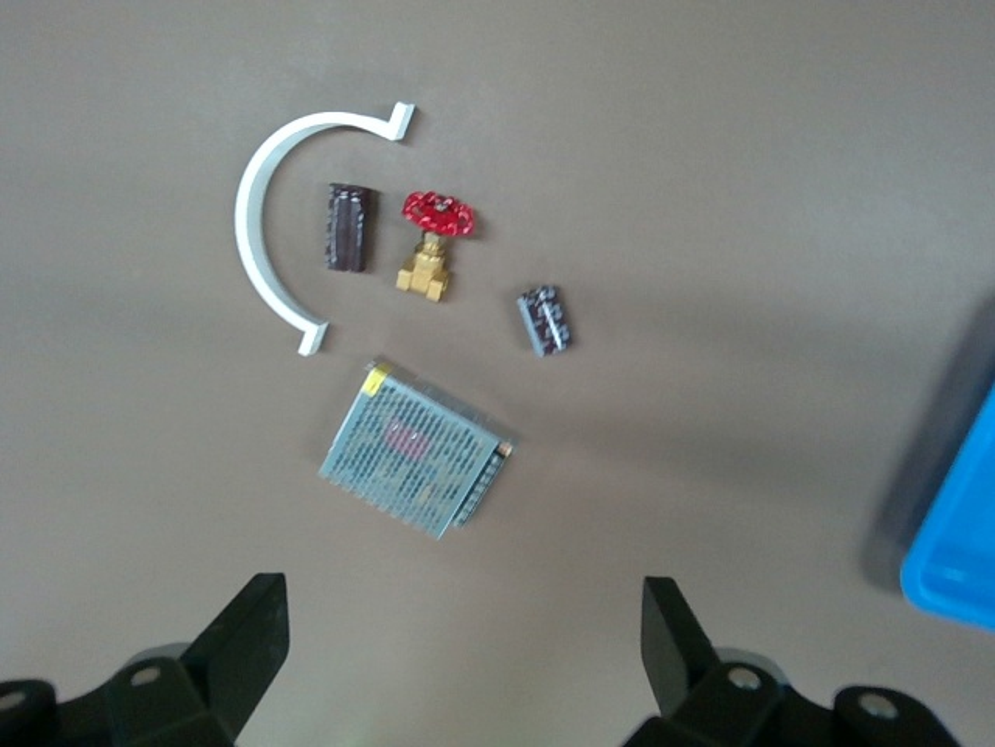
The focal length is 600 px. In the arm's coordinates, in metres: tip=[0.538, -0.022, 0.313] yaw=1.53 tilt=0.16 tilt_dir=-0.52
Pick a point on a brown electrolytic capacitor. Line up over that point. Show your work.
Brown electrolytic capacitor: at (350, 201)
Spot straight below the gripper: (519, 365)
Gap right in the image: about -0.119 m
Gap up in the image: about 0.125 m
Image right, in the arm's axes = (cos(yaw), sin(yaw)) = (cos(1.53), sin(1.53)) = (0.041, 0.999)
Image up, in the arm's axes = (-sin(yaw), cos(yaw)) = (-0.999, 0.041)
Move = gap right * image right + gap up * image up = -0.119 * (0.041, 0.999) + 0.125 * (-0.999, 0.041) = (-0.130, -0.114) m
New position = tip + move = (0.538, -0.022) + (-0.130, -0.114) = (0.408, -0.136) m
Length of the move = sqrt((-0.130)^2 + (-0.114)^2) = 0.173 m
Already lined up (within 0.02 m)? 0.173 >= 0.02, so no
